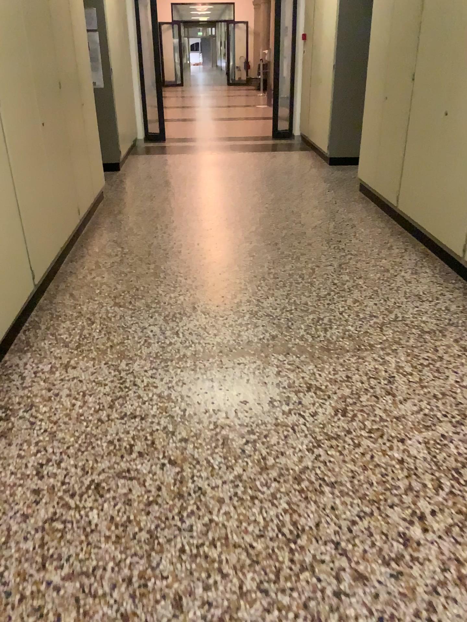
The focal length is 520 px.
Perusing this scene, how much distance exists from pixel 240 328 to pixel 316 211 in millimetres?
2233

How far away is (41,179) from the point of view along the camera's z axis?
121 inches

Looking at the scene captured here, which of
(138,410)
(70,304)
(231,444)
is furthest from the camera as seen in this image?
(70,304)

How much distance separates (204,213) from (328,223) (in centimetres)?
111

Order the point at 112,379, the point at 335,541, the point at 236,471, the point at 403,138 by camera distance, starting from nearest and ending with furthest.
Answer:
the point at 335,541, the point at 236,471, the point at 112,379, the point at 403,138

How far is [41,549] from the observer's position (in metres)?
1.57

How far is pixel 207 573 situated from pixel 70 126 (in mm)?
3264

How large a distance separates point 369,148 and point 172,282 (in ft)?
8.25

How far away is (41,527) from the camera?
1.64 meters

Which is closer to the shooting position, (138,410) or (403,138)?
(138,410)

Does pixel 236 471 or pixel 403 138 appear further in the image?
pixel 403 138

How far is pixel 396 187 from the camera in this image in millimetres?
4281

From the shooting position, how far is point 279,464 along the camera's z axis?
1894 mm

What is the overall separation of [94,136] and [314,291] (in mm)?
2667

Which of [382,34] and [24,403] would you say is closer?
[24,403]

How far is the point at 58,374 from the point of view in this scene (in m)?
2.42

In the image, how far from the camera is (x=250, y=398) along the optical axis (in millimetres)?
2254

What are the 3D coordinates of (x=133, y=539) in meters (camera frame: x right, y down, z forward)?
(-0.31, 0.73, 1.60)

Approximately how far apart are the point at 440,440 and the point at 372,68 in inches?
143

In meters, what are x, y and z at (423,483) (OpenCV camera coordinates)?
(0.66, 0.62, 1.79)

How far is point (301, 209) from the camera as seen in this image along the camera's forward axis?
4.77 meters

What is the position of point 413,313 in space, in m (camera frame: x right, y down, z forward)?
(1.02, 0.05, 2.92)

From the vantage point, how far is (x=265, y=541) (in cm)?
160
